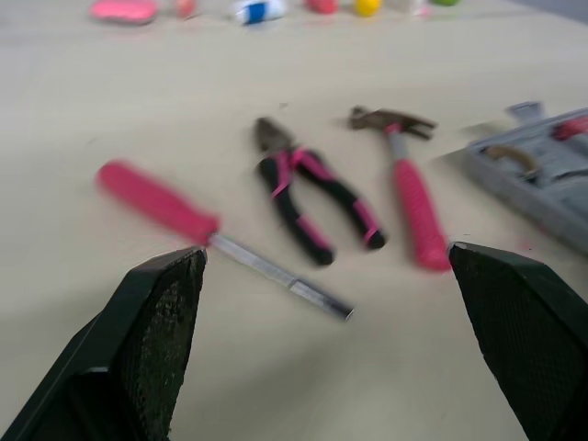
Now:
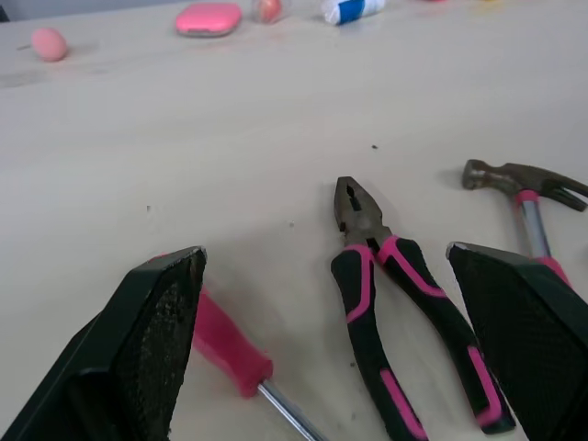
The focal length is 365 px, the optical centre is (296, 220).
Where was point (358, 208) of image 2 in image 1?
[275, 134]
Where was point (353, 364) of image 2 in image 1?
[278, 226]
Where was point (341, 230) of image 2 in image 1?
[262, 149]
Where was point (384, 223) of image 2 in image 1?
[294, 148]
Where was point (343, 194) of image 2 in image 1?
[261, 124]
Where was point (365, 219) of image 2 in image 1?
[280, 140]
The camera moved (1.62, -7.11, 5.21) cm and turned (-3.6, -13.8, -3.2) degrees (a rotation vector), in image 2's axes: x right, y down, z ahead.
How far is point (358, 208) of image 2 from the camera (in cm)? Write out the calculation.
Match in image 1: (275, 134)
Lens distortion: small
Corrected for the turn = (275, 134) rotated by (3.6, 13.8, 3.2) degrees = (370, 109)
Shift in y = 109 - 208 = -99 px
Pixels from centre = 109 - 220 = -111 px
Depth = (focal length * move down - pixels from centre * move ahead) / shift = (365 * (-7.11) - (-111) * 5.21) / (-99) = (-2595.15 - (-578.31)) / (-99) = -2016.84 / (-99) = 20.4 cm
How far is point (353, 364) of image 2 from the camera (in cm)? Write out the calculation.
Match in image 1: (278, 226)
Lens distortion: small
Corrected for the turn = (278, 226) rotated by (3.6, 13.8, 3.2) degrees = (367, 204)
Shift in y = 204 - 364 = -160 px
Pixels from centre = 204 - 220 = -16 px
Depth = (focal length * move down - pixels from centre * move ahead) / shift = (365 * (-7.11) - (-16) * 5.21) / (-160) = (-2595.15 - (-83.36)) / (-160) = -2511.79 / (-160) = 15.7 cm
